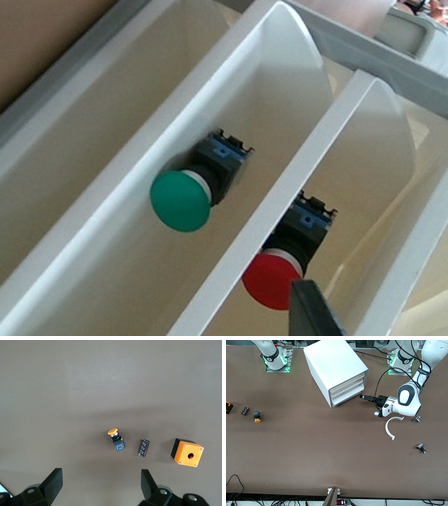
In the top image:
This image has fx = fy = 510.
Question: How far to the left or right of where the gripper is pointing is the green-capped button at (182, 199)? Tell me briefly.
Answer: I'd say 1.5cm right.

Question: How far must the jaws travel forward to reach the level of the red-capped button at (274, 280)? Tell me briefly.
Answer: The red-capped button at (274, 280): 11.4cm.

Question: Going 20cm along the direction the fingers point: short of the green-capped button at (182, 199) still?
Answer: no

